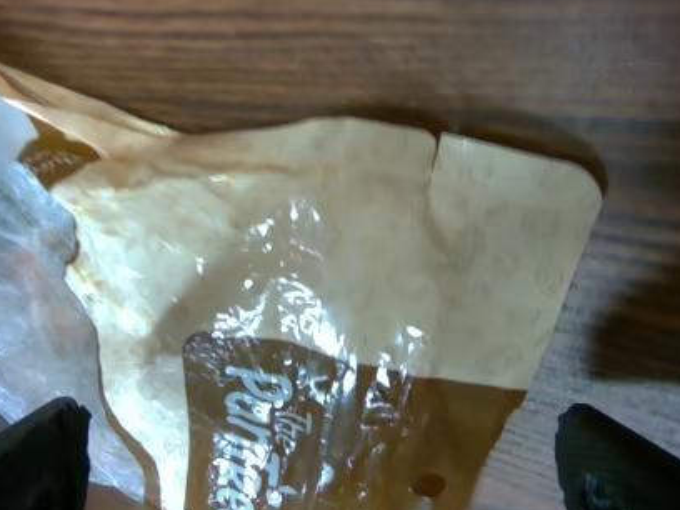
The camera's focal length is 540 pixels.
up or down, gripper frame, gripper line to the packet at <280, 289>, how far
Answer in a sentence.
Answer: You need 0.5 inches up.
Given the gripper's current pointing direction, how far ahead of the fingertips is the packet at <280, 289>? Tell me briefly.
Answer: Estimated 1.0 inches.
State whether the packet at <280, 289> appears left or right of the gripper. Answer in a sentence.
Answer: I'm going with left.
